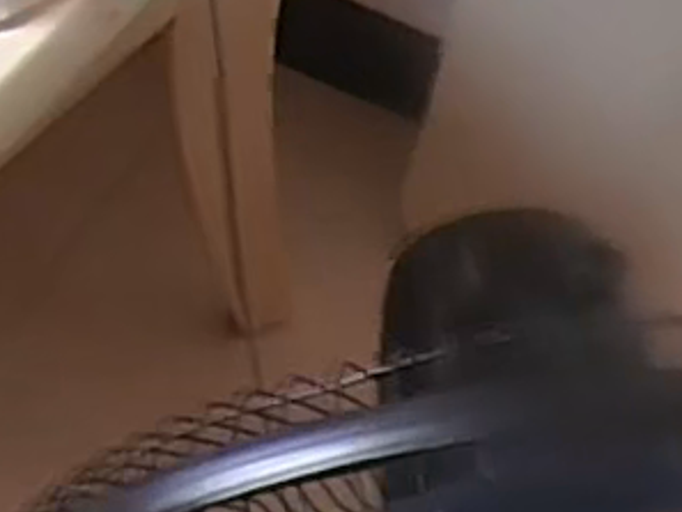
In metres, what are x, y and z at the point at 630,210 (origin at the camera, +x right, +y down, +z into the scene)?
(0.183, -0.029, 0.871)

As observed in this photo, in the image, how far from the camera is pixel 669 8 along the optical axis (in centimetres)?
80.6

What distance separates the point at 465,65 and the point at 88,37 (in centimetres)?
38.5

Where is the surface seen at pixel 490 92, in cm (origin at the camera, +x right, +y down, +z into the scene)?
(9.6, -10.5, 87.7)

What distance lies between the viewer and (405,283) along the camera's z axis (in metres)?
0.544

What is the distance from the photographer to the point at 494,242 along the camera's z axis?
0.524 meters

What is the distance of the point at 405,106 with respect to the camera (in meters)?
1.069

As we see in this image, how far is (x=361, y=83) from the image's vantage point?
1091mm

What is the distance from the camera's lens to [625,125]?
33.46 inches

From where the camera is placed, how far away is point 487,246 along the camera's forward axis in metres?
0.526

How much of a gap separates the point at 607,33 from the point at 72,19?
0.402m

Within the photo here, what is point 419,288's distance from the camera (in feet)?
1.765

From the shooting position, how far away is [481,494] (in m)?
0.448

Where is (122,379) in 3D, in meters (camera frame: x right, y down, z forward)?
(-0.168, 0.095, 1.021)
